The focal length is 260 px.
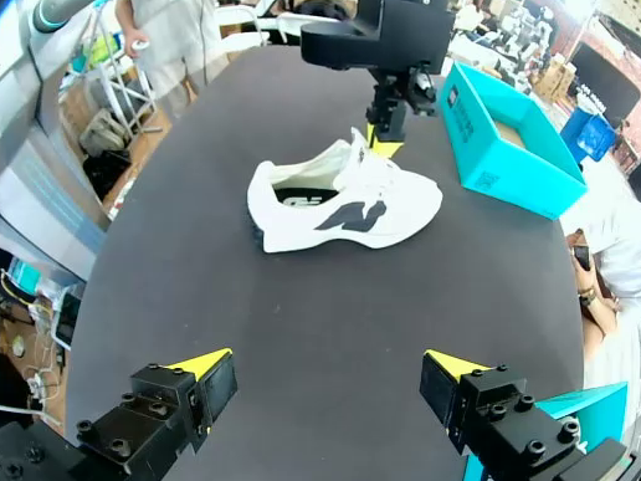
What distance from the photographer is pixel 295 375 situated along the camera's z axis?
288 mm

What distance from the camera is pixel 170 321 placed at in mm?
306

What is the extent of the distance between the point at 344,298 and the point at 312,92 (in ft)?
1.67

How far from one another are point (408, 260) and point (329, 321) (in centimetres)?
14.9

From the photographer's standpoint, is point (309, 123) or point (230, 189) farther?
point (309, 123)

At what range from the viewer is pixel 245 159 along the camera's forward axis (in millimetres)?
451

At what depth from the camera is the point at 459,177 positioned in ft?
1.55

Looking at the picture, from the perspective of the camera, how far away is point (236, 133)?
487 mm

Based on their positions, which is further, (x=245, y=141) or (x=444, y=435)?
(x=245, y=141)

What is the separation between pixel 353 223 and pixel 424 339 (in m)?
0.19

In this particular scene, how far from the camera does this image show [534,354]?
0.30 meters

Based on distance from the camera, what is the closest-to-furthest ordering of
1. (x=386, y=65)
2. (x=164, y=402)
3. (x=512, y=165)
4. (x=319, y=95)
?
(x=164, y=402), (x=386, y=65), (x=512, y=165), (x=319, y=95)

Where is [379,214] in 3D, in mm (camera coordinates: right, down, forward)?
(79, -36, 345)

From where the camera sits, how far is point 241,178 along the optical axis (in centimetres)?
42.8

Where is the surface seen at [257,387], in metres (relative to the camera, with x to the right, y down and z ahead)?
(-0.079, 0.178, 0.278)

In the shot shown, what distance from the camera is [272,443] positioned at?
0.799ft

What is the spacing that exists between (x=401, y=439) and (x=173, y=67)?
4.393 ft

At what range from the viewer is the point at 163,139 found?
478mm

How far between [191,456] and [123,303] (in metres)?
0.24

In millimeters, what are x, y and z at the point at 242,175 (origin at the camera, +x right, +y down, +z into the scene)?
(-135, -113, 431)

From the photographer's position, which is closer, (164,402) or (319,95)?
(164,402)

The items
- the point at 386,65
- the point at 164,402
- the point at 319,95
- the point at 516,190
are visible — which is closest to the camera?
the point at 164,402

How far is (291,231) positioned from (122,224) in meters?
0.33
